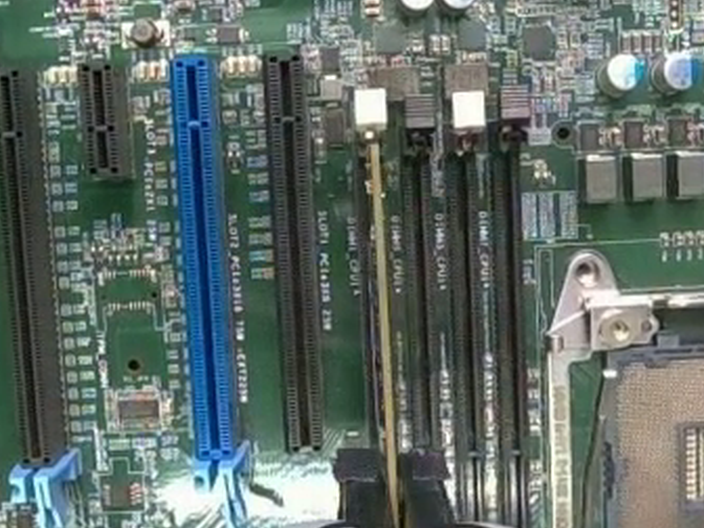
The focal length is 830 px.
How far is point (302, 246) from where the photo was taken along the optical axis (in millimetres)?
190

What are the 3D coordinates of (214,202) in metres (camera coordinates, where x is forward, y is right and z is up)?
(0.186, -0.031, 0.014)

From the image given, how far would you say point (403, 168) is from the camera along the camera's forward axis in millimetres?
188

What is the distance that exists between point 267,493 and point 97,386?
4.7 cm

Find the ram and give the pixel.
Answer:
(384,319)

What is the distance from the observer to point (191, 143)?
0.181 m

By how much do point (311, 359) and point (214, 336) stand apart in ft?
0.076

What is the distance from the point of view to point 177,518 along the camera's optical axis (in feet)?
0.654

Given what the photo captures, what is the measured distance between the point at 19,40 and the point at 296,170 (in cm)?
7.0

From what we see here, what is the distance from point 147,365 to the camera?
7.68 inches

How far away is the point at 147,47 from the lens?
18.6cm

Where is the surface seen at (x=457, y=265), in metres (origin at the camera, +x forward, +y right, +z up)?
(0.191, 0.024, 0.000)

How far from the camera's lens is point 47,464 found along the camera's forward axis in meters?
0.189

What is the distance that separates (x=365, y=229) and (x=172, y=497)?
0.079m

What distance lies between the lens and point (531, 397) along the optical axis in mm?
196
